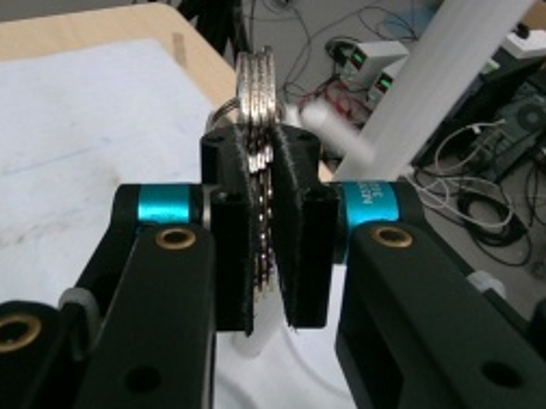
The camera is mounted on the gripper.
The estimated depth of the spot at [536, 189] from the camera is 170.7 cm.
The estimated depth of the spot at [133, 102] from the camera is 42.7 cm.
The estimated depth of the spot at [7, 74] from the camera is 39.9 cm.
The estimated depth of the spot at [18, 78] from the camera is 39.9 cm.
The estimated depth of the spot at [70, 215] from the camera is 33.1 cm.
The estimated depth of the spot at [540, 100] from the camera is 144.5 cm.
